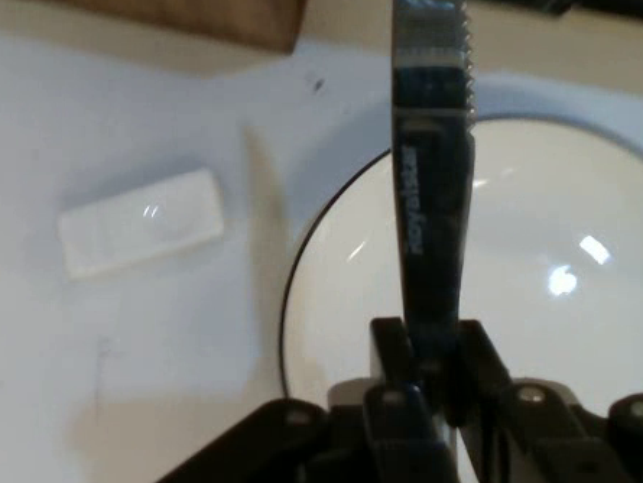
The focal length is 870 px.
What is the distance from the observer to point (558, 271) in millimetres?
378

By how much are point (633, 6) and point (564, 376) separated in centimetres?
15.2

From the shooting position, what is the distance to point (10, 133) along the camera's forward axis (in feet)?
1.317

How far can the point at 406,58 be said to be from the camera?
0.504ft

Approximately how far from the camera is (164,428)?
15.32 inches

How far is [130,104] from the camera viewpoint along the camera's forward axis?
15.68 inches

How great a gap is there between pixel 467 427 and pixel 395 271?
0.708 ft

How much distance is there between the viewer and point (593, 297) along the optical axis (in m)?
0.377

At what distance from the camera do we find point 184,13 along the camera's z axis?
366mm

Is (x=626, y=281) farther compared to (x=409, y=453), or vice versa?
(x=626, y=281)

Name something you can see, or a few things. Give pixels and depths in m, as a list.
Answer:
- knife [432,130]: 0.155 m
- small white block [140,224]: 0.381 m
- plate [561,289]: 0.378 m

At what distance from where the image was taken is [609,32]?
15.19 inches

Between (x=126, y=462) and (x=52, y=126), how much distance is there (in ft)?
0.515

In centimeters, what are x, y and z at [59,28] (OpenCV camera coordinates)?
(-12.3, -10.0, 40.3)

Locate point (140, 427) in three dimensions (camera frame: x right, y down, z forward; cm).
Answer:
(-8.1, 8.3, 39.0)

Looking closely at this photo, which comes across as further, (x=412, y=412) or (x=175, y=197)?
(x=175, y=197)

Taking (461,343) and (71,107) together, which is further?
(71,107)

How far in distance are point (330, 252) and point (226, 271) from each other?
5.4 centimetres
